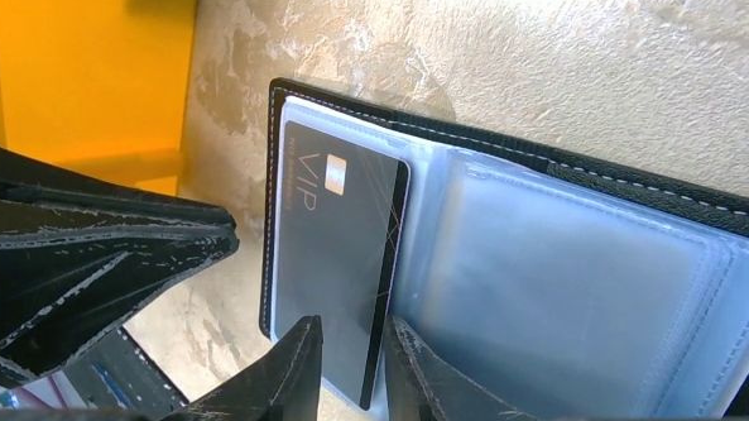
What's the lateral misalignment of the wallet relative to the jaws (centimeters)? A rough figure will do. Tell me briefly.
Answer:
5 cm to the right or so.
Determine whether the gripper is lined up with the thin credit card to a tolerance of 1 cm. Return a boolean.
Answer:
false
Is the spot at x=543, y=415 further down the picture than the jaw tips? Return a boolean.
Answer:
True.
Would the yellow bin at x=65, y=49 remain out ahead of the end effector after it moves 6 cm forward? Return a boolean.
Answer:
true
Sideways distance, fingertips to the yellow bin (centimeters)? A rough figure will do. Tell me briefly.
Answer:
For the yellow bin: 9 cm to the left.
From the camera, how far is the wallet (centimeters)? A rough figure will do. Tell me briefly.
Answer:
Roughly 11 cm from the viewpoint.
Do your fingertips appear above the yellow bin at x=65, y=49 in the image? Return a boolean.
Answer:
False.
